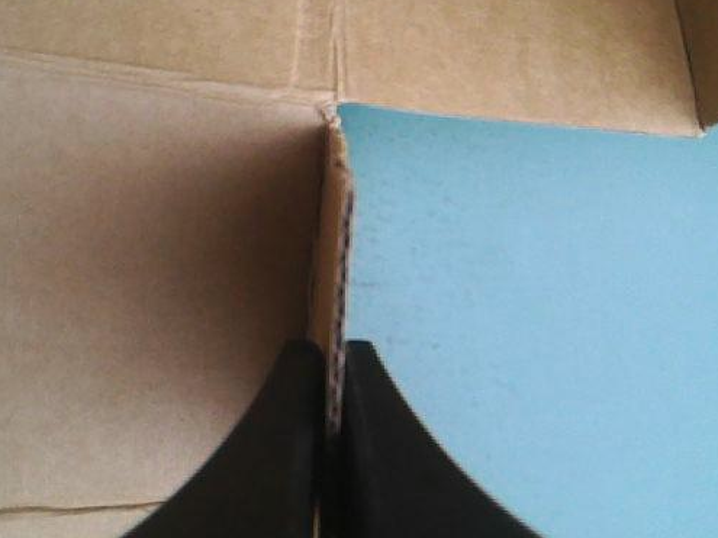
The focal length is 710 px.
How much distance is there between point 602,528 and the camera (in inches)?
15.00

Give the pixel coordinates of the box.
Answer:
(77, 254)

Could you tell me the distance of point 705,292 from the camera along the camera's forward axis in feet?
1.38

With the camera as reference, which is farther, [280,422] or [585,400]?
[585,400]

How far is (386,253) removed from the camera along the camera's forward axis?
309 mm

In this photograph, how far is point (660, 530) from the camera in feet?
1.33

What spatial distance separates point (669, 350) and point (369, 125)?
0.724 ft

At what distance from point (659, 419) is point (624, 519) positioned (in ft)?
0.18

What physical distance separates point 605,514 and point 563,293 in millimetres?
115

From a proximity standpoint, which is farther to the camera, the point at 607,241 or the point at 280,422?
the point at 607,241

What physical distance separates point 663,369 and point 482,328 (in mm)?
126

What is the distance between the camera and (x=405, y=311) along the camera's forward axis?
316 millimetres

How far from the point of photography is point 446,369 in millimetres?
327

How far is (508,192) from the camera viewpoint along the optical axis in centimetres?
34.4

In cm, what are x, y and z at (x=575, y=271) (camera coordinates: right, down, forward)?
(10.8, 0.1, 36.9)

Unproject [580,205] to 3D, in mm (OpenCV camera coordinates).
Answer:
(112, -33, 369)

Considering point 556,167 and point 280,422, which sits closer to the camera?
point 280,422

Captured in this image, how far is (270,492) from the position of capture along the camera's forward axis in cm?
7.7
